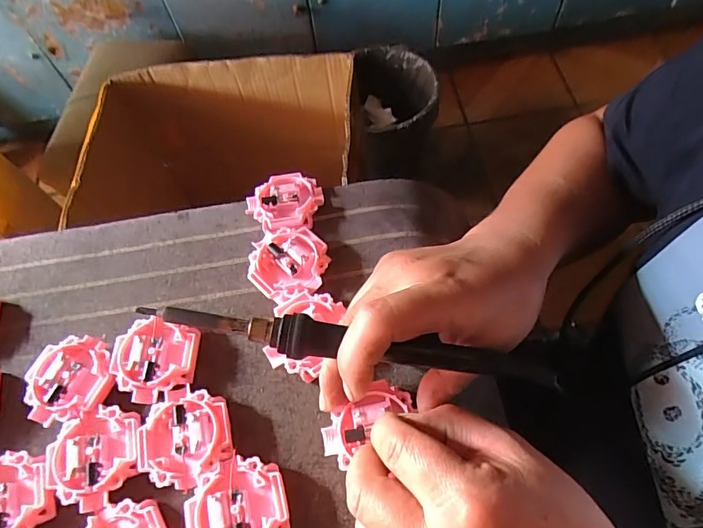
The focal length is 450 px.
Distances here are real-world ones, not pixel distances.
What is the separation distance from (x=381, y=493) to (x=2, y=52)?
4.620 ft

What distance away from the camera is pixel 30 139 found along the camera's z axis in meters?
1.350

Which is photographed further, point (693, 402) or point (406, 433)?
point (693, 402)

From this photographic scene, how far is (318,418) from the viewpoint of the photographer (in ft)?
0.866

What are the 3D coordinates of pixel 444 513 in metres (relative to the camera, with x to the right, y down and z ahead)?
(0.037, 0.098, 0.175)

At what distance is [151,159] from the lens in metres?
0.842

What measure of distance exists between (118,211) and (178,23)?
525 mm

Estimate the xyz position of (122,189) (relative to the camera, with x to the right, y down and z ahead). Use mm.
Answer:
(-439, -142, 874)

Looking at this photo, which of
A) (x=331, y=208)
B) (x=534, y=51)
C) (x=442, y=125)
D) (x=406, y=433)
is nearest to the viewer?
(x=406, y=433)

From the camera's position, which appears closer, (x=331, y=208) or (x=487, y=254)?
(x=487, y=254)

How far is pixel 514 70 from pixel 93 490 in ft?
4.727

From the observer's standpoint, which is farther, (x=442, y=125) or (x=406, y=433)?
(x=442, y=125)

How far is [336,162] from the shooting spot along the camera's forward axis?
0.912 m

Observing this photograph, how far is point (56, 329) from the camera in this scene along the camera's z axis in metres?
0.311

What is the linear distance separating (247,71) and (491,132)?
79.5cm

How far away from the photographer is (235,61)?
0.683m

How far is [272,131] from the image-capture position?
2.665ft

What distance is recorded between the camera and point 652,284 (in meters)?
0.273

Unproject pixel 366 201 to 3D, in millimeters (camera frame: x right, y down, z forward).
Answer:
(12, -46, 335)

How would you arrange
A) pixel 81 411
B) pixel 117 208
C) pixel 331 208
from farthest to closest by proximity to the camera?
pixel 117 208 > pixel 331 208 > pixel 81 411

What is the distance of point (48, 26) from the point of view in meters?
1.082

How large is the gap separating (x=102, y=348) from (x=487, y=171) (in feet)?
3.743

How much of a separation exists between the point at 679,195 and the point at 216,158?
29.79 inches
